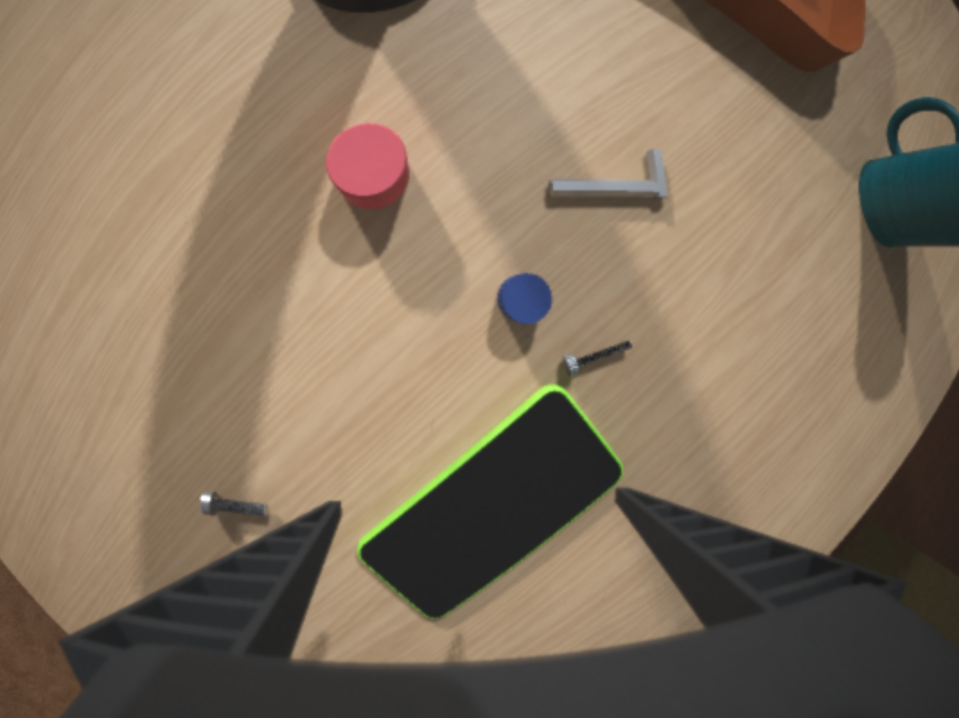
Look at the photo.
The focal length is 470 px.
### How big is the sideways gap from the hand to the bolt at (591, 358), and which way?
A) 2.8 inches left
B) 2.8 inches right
B

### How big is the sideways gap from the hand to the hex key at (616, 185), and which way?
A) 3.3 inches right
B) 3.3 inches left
A

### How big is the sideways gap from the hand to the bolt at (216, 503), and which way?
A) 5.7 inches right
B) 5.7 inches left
B

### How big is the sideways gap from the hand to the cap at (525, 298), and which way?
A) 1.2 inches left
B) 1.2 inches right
B

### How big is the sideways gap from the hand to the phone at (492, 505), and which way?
0.7 inches right.

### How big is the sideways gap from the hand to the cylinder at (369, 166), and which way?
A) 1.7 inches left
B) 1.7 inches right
A

